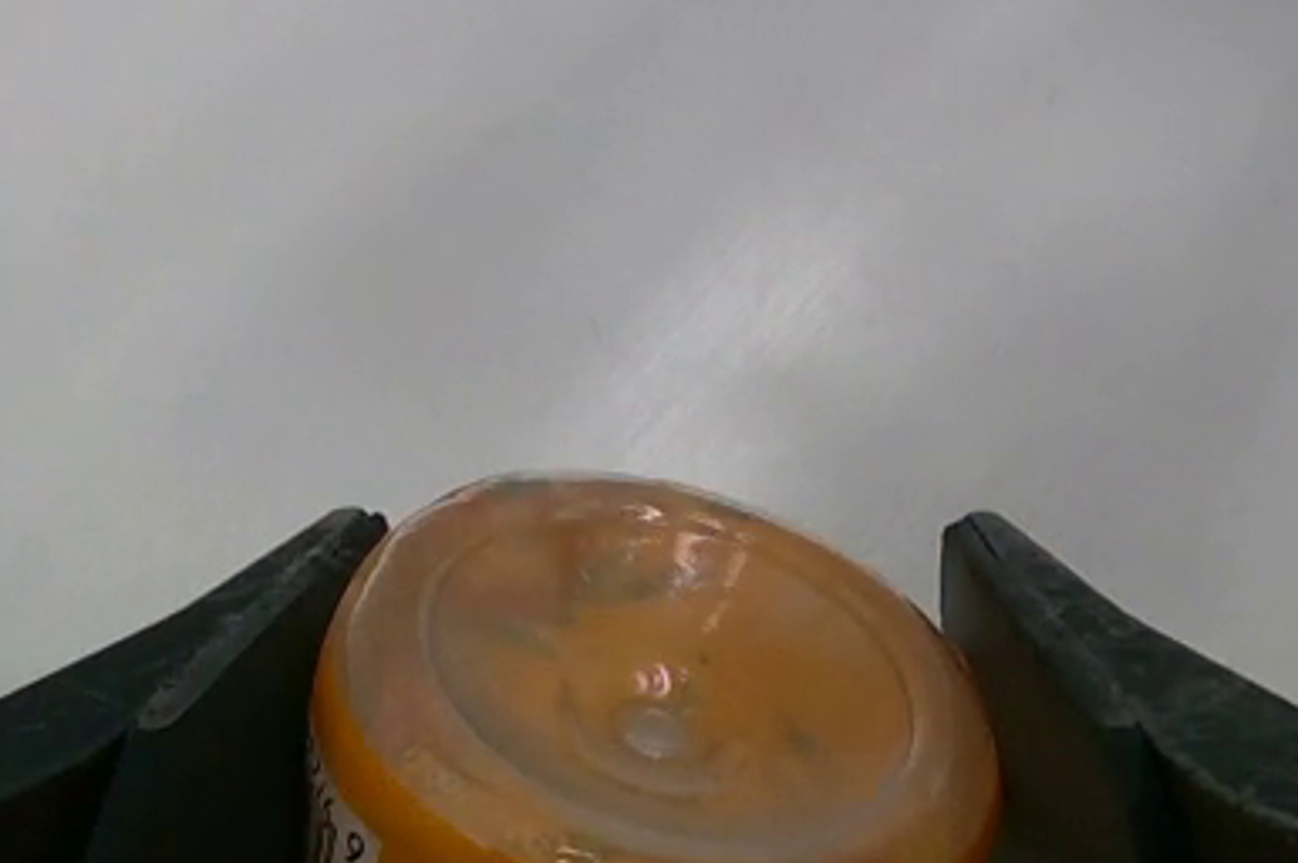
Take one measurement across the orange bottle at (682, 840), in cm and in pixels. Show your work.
Physical span ≈ 5.1 cm
Endpoints: (318, 820), (981, 858)
Apparent span = √((981 - 318)² + (858 - 820)²) = 664 px
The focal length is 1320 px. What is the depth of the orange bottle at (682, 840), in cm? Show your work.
Depth = focal length × physical span / apparent span = 1320 × 5.1 / 664 = 10.1 cm
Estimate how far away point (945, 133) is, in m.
0.418
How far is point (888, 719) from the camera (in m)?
0.108
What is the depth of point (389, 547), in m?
0.115
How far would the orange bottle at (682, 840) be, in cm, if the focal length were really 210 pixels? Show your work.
Depth = focal length × physical span / apparent span = 210 × 5.1 / 664 = 1.6 cm
